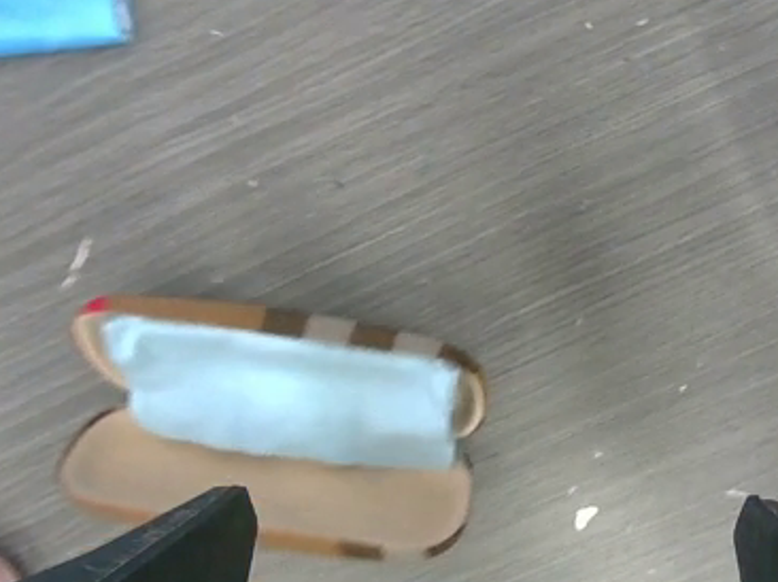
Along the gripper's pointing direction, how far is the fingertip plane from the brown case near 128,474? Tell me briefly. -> Looks like 4.1 inches.
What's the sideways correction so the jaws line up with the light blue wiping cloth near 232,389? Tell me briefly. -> Close to 4.2 inches to the left.
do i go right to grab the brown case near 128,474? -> no
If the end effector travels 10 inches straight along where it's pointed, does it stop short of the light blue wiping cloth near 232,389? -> no
